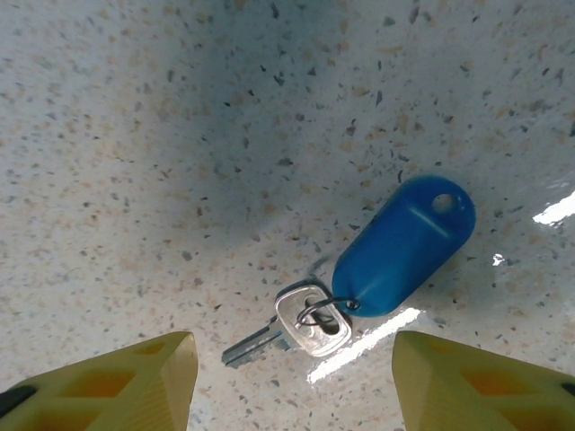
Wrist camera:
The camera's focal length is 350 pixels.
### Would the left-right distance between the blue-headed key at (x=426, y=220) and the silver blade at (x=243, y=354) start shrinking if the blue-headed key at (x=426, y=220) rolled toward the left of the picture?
yes

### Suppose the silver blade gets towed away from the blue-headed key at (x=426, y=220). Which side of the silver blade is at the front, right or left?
left

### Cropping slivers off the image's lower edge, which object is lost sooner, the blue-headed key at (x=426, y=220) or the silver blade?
the silver blade

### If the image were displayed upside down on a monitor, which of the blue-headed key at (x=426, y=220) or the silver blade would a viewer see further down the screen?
the blue-headed key

